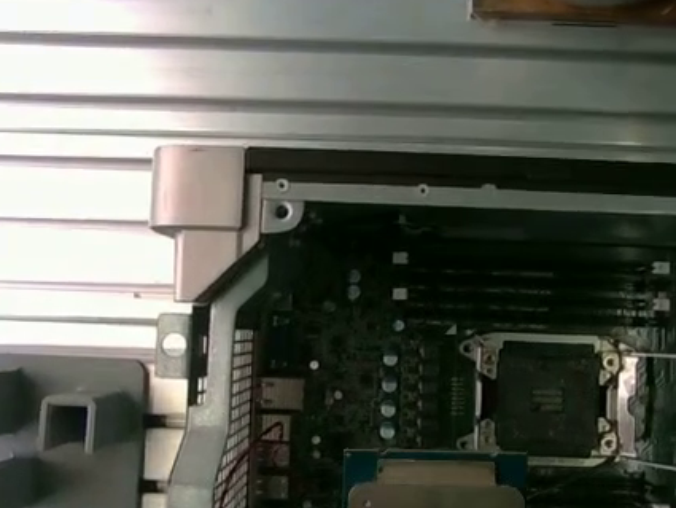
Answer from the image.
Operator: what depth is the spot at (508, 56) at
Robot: 40.2 centimeters
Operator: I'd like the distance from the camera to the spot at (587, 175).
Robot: 21.7 centimeters
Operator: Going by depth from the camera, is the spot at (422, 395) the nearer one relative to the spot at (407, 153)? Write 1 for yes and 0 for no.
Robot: 0
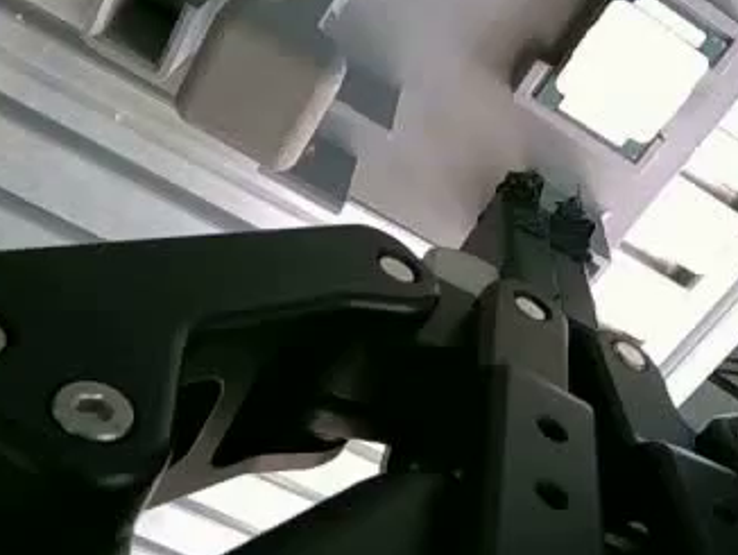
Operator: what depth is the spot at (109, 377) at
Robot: 7.9 centimeters
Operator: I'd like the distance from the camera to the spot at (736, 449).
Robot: 11.1 centimeters
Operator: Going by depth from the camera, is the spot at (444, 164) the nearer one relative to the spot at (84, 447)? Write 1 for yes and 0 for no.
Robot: 0
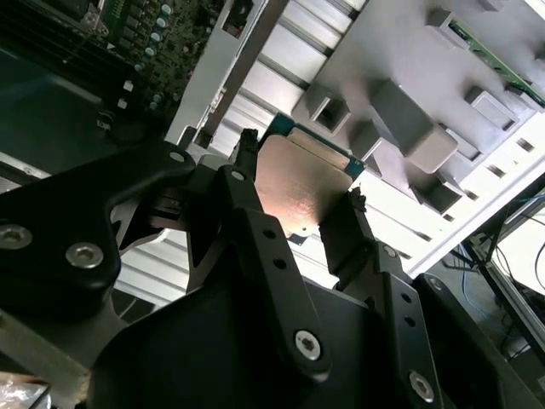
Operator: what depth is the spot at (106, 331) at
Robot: 6.2 centimeters
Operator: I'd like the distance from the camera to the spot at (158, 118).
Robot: 35.3 centimeters
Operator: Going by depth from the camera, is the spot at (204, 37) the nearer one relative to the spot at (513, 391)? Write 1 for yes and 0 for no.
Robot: 0
